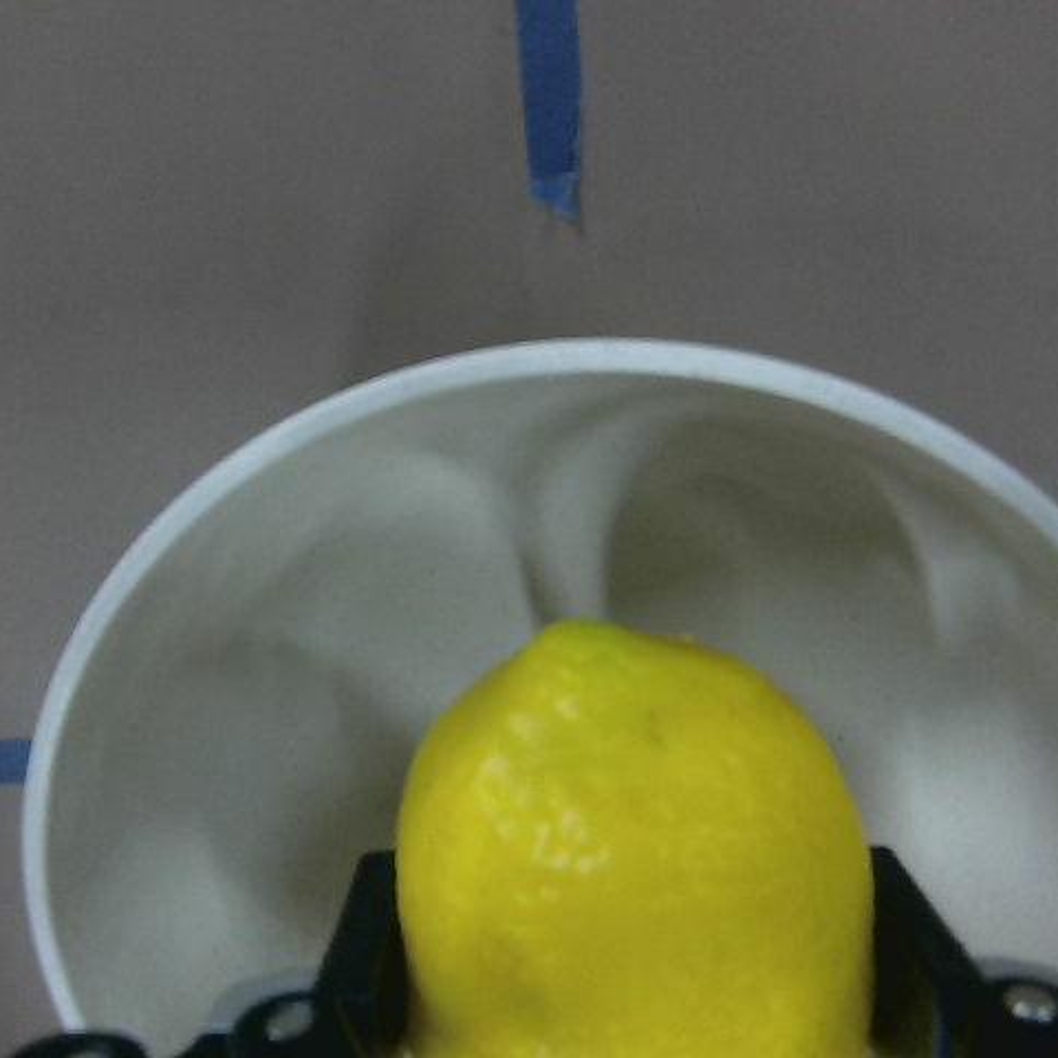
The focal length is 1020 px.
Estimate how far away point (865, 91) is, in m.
0.164
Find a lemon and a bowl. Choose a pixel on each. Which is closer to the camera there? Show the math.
Lemon: pixel (635, 876), depth ≈ 12.7 cm
Bowl: pixel (258, 671), depth ≈ 18.4 cm
Comparison: 12.7 < 18.4
Answer: lemon
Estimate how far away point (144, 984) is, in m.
0.155
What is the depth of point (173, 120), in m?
0.175
